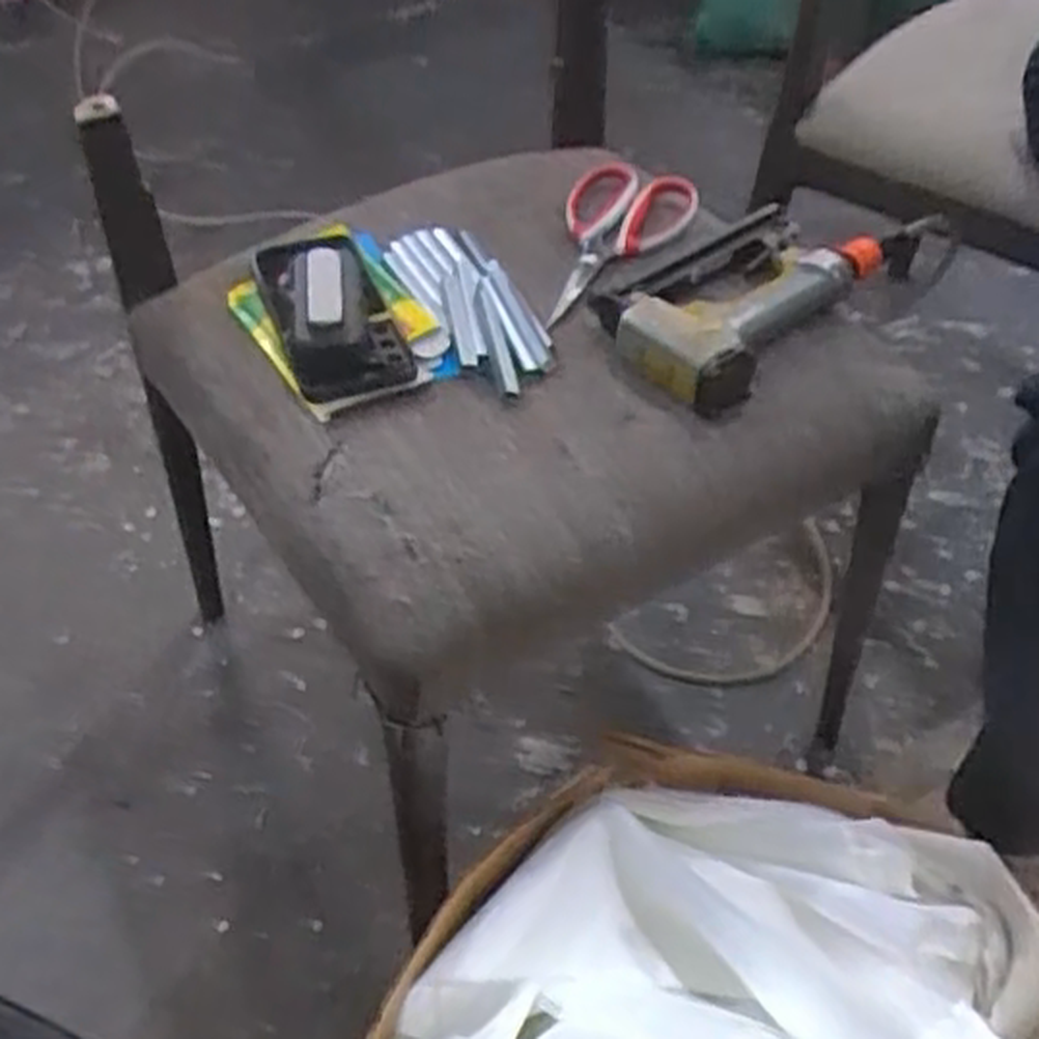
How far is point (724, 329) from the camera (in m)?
0.756
